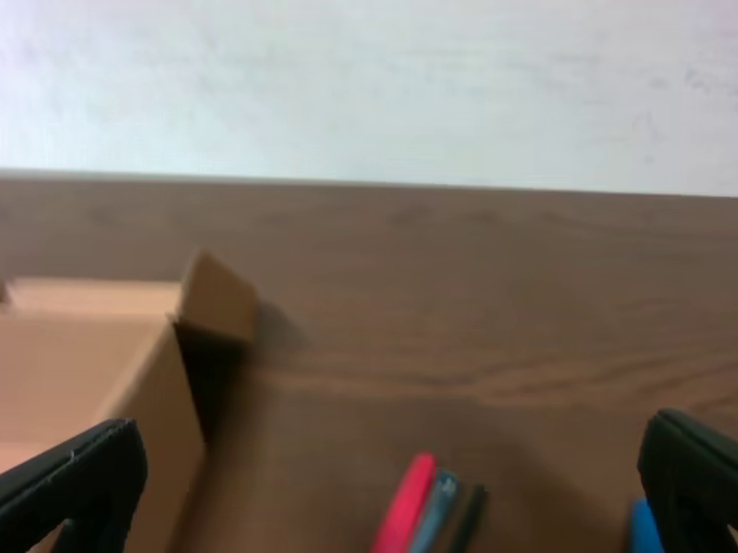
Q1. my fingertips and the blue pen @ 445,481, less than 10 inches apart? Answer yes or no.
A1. yes

